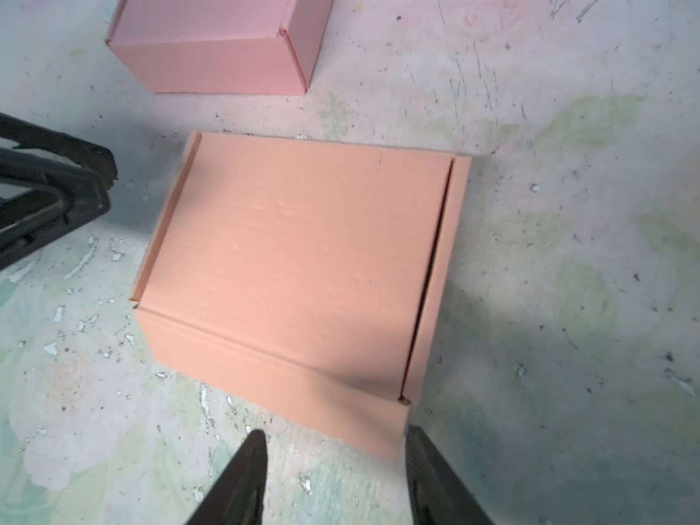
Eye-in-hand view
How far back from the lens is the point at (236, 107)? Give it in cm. It's 22.7 cm away.
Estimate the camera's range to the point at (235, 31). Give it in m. 0.186 m from the camera.
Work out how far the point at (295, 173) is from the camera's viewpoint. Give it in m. Around 0.151 m.
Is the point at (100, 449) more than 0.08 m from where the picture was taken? yes
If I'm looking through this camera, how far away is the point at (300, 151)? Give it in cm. I'd say 15.4 cm.
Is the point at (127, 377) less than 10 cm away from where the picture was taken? no
